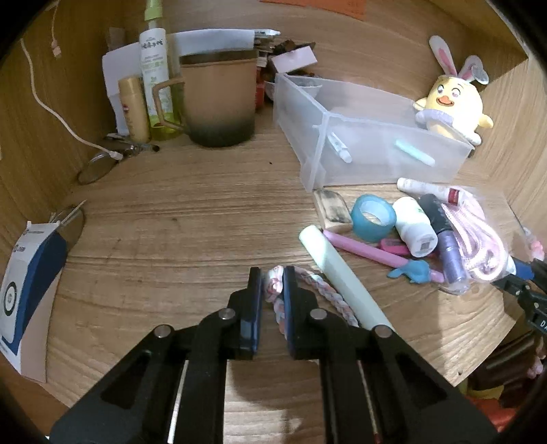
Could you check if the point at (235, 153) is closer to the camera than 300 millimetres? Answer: yes
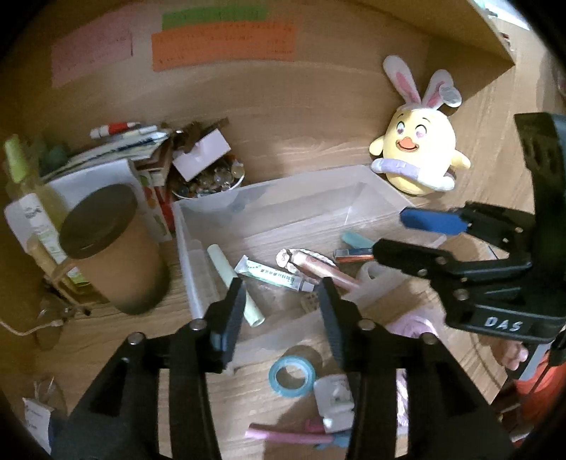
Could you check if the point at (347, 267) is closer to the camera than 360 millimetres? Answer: yes
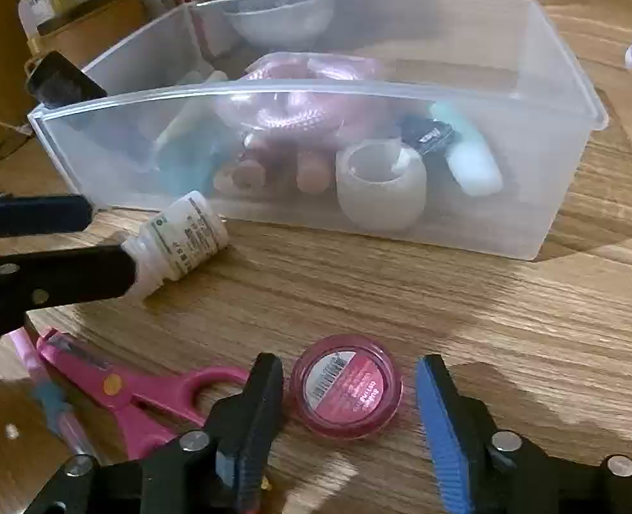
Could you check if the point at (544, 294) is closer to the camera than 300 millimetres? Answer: yes
